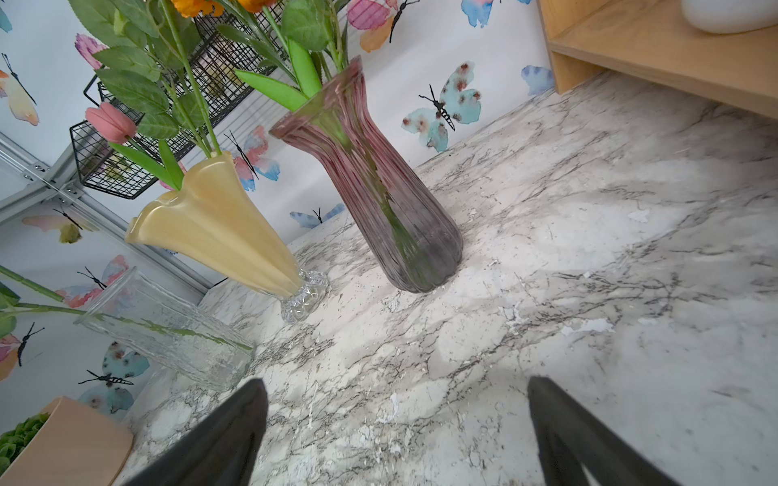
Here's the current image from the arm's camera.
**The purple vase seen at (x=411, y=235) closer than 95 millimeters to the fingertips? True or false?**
False.

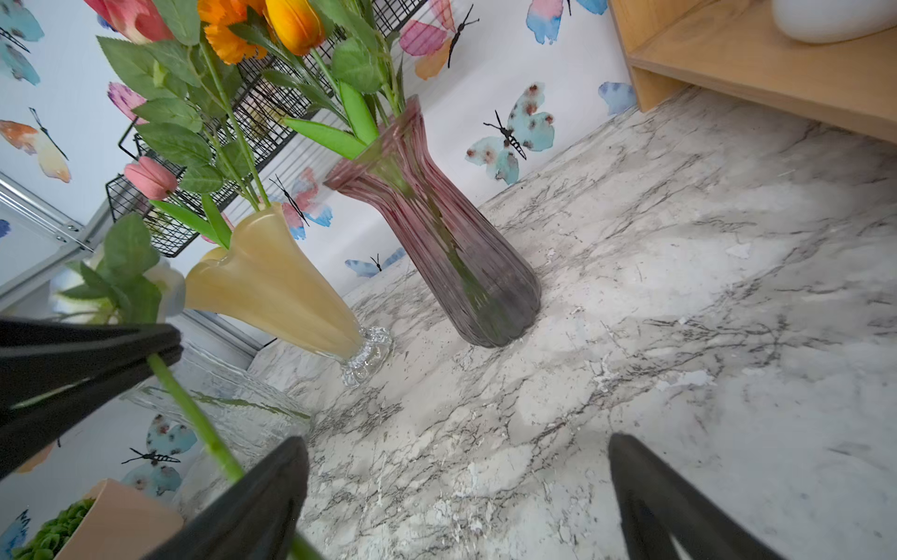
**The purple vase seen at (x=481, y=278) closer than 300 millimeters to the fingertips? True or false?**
True.

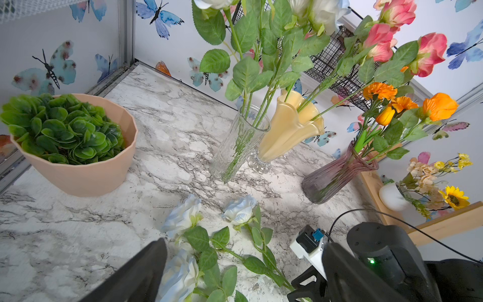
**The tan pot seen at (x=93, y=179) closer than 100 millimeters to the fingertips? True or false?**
False.

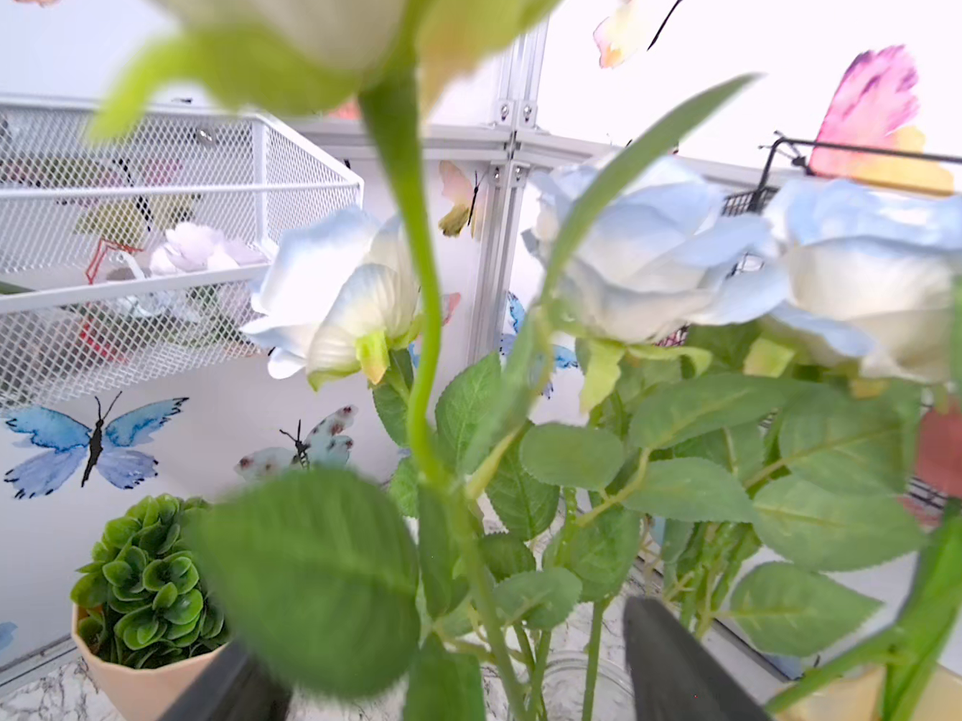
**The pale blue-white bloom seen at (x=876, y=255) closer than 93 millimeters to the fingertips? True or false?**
False.

